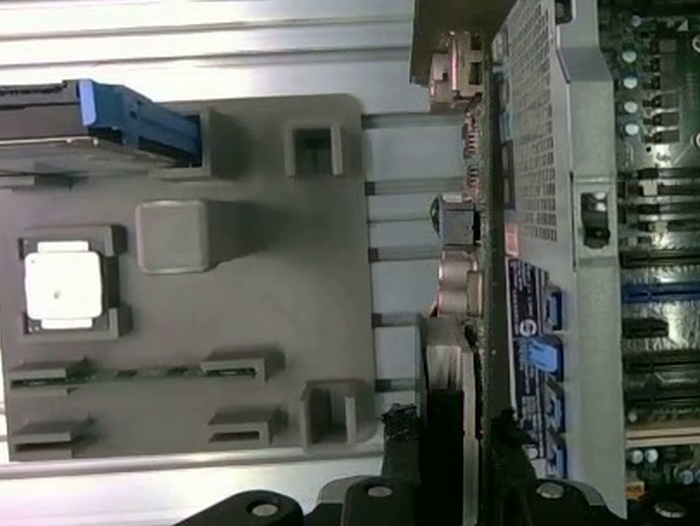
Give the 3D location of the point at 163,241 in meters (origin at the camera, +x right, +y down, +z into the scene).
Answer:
(-0.071, -0.009, 0.270)

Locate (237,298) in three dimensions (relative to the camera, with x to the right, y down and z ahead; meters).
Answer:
(-0.066, 0.021, 0.416)

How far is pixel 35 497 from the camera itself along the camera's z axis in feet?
1.443

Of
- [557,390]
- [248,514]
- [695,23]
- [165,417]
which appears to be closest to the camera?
[248,514]

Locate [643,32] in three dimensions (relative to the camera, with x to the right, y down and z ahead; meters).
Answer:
(0.169, -0.133, 0.371)

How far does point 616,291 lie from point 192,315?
0.262m

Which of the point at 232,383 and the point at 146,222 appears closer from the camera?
the point at 146,222

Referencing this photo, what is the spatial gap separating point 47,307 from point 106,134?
0.171m

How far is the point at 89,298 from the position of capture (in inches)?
15.88

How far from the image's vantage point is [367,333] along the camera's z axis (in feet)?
1.351

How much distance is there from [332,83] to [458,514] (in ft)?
1.033

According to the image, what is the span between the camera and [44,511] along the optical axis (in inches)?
17.32

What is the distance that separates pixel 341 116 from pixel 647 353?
0.228 metres

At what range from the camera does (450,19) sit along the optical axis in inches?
5.48

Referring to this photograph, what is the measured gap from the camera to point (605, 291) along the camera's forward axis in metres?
0.238

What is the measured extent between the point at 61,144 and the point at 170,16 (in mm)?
178

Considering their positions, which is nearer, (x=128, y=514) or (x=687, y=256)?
(x=687, y=256)

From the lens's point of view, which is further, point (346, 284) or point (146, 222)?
point (346, 284)

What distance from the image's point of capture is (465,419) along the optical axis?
5.49 inches

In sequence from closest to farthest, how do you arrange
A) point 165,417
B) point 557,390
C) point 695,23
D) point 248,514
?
point 248,514, point 557,390, point 695,23, point 165,417

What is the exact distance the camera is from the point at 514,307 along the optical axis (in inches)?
15.44

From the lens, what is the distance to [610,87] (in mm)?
232

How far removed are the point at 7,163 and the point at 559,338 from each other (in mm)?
253
